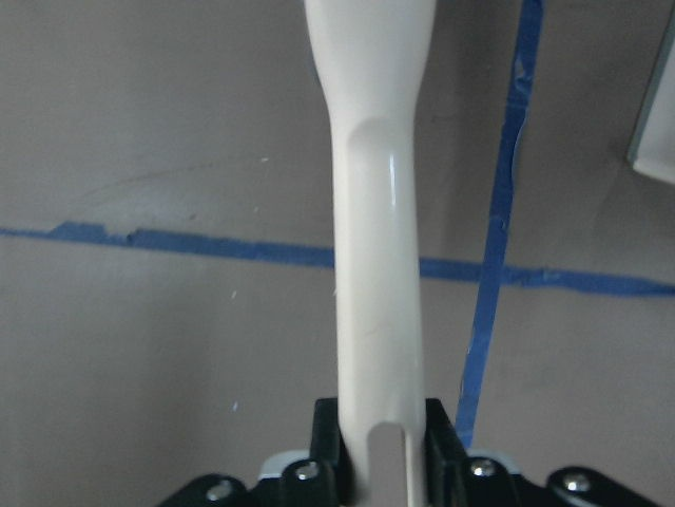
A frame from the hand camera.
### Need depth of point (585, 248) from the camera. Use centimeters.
23.3 centimeters

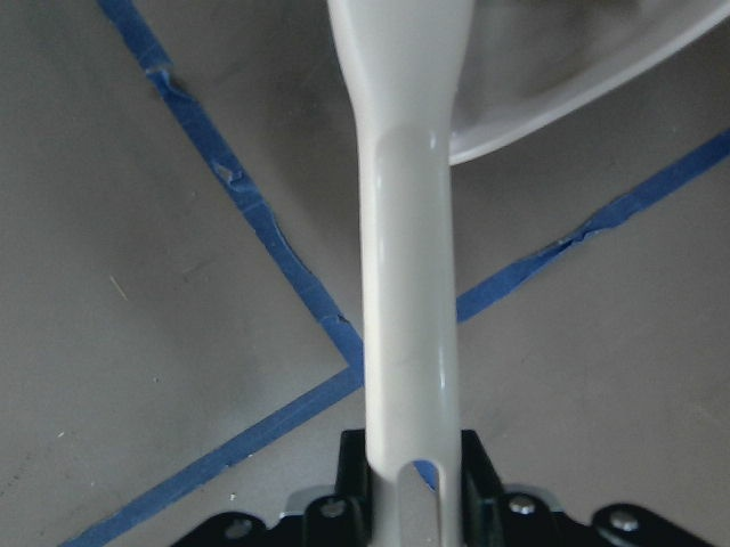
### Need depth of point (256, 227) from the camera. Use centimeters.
19.7 centimeters

